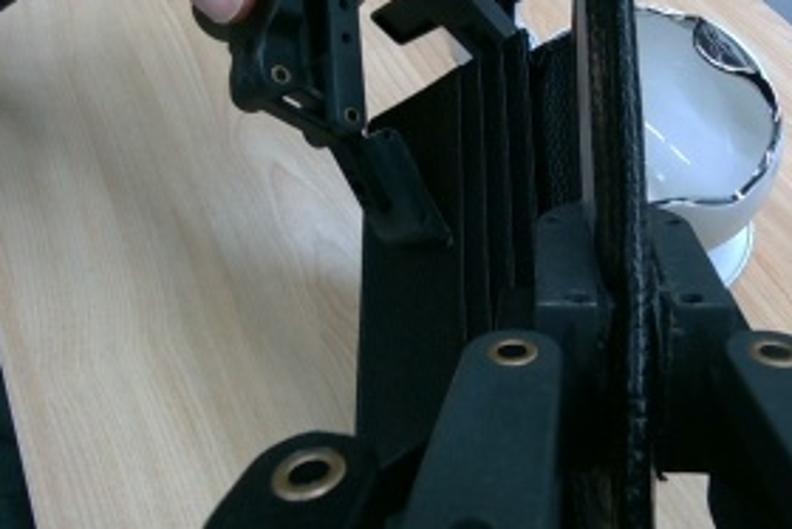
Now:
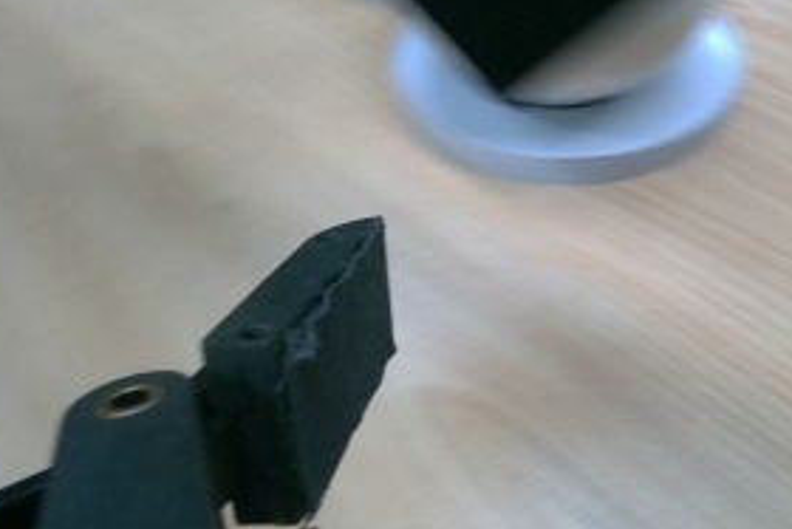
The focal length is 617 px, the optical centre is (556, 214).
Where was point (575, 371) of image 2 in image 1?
hidden
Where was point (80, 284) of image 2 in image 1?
[211, 282]
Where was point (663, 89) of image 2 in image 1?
hidden
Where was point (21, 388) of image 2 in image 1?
[162, 361]
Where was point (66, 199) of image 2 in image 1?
[206, 197]
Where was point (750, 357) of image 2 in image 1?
[678, 504]
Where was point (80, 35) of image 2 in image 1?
hidden
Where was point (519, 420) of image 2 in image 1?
hidden
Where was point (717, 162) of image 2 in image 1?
hidden
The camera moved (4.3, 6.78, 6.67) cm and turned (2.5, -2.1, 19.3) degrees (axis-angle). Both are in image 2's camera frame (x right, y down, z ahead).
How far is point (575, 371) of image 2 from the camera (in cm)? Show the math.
In image 1: hidden, so can't triangulate
Depth by eye ≈ 19.6 cm
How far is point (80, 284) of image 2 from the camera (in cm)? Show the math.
In image 1: (211, 282)
Lens distortion: small
Corrected for the turn = (211, 282) rotated by (-2.5, 2.1, -19.3) degrees = (282, 413)
Disparity in x = 282 - 80 = 202 px
Pixels from centre = 282 - 556 = -274 px
Depth = (focal length * move right - pixels from centre * move ahead) / disparity = (617 * 4.3 - (-274) * 6.67) / 202 = (2653.1 - (-1827.58)) / 202 = 4480.68 / 202 = 22.2 cm
